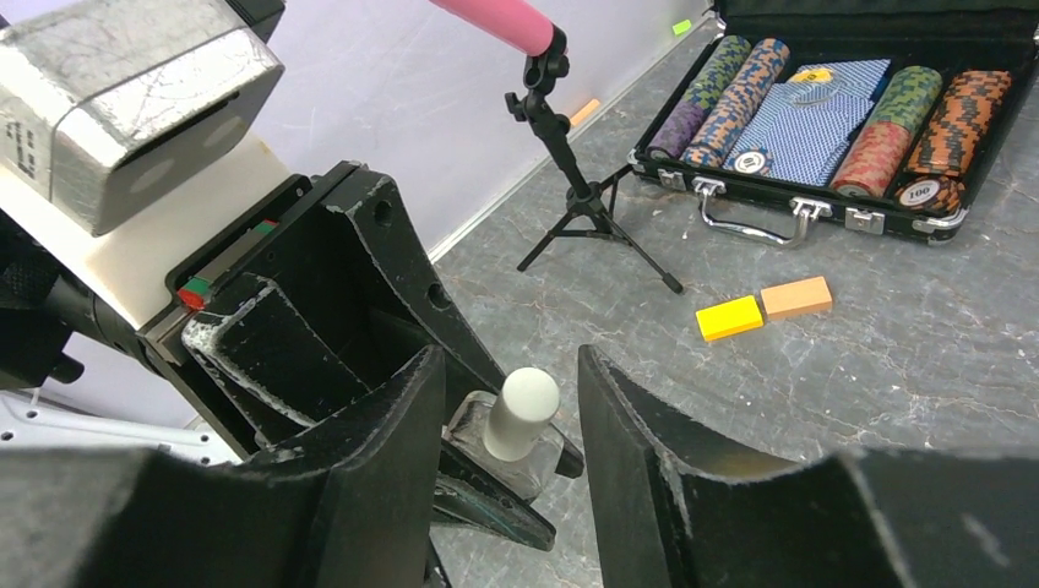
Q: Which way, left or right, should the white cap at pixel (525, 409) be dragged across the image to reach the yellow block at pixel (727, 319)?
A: right
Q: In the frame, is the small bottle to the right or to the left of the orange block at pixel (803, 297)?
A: left
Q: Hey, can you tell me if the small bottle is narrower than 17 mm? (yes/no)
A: no
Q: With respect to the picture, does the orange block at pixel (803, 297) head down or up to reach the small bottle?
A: down
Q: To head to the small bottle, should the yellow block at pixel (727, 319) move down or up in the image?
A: down
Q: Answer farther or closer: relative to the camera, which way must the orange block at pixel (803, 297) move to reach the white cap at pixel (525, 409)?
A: closer
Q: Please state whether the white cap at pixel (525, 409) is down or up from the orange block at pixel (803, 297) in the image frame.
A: down
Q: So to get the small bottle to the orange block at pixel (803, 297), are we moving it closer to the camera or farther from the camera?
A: farther
